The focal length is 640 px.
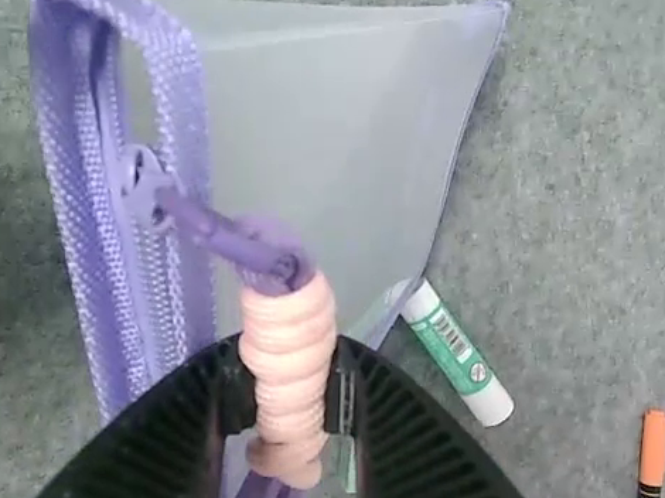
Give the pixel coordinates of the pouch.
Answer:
(324,123)

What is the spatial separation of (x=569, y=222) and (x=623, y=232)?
0.110 ft

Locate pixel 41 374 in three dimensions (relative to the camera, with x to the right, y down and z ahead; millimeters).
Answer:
(-125, 54, 275)

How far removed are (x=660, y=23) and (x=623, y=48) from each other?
29 mm

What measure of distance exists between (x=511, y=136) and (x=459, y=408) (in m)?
0.147

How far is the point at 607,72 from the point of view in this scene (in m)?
0.360

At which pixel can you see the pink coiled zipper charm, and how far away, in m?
(286, 314), 0.116 m

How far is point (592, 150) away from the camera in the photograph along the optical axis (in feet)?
1.185

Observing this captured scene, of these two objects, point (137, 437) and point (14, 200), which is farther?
point (14, 200)

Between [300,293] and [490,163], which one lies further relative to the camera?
[490,163]

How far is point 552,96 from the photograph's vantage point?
0.353m

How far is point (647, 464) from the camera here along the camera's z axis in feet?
1.182

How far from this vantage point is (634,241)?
36.8cm

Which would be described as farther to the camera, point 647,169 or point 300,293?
point 647,169

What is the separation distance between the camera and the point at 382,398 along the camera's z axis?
0.112m

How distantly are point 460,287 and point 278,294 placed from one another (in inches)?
9.36

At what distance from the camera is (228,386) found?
0.118m

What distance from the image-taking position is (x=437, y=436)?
10.1 cm

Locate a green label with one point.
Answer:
[454, 352]

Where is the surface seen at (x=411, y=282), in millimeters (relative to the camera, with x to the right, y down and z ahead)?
(39, 16, 318)
